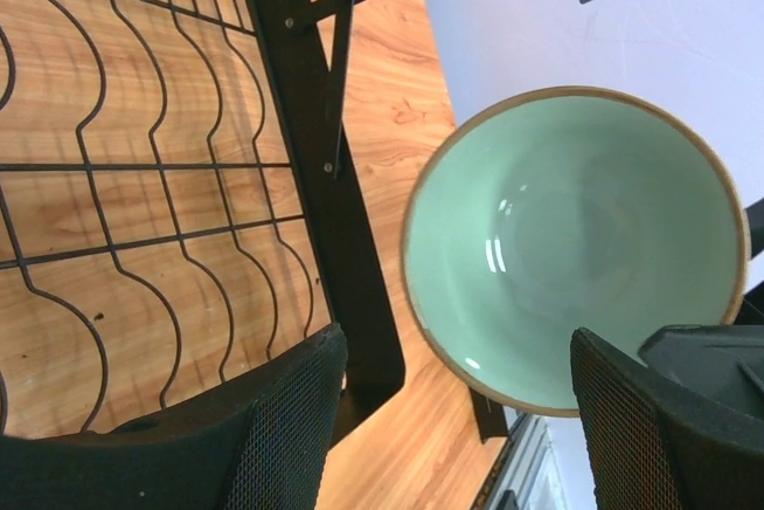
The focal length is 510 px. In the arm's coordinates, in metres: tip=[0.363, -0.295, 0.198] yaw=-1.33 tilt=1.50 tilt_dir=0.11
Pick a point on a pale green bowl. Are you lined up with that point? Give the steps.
Pale green bowl: at (575, 220)
Where the gripper would land if lowered straight down: (88, 408)
Gap right in the picture: about 0.038 m
Gap up in the picture: about 0.059 m
Picture right, in the arm's axes = (cos(yaw), sin(yaw)) = (cos(-1.33), sin(-1.33)) = (0.238, -0.971)
Picture up, in the arm's axes = (-sin(yaw), cos(yaw)) = (0.971, 0.238)
Move = gap right * picture right + gap up * picture up = 0.038 * (0.238, -0.971) + 0.059 * (0.971, 0.238) = (0.066, -0.023) m
New position = tip + move = (0.363, -0.295) + (0.066, -0.023) = (0.429, -0.318) m
Length of the move = sqrt(0.066^2 + (-0.023)^2) = 0.070 m
Lined up (within 0.02 m)? 0.070 >= 0.02, so no
